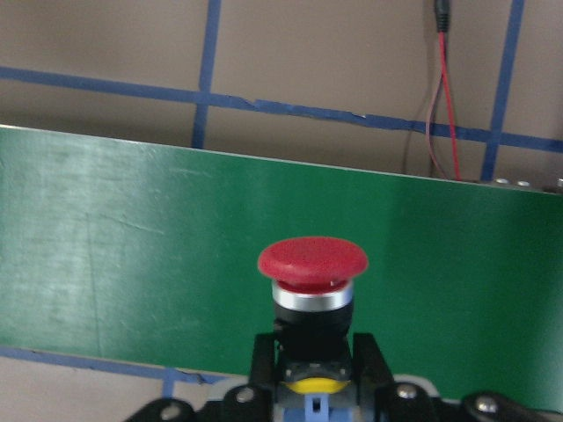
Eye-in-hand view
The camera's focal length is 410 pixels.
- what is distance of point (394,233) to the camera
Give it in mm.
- Maybe 267 mm.
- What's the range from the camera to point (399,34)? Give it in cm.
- Looks like 32.0 cm.
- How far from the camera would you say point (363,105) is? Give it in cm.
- Depth: 32.7 cm.
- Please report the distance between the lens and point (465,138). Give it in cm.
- 32.9 cm or so.
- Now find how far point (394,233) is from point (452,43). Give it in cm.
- The distance is about 16.7 cm.
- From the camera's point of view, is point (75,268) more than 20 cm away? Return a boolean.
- True
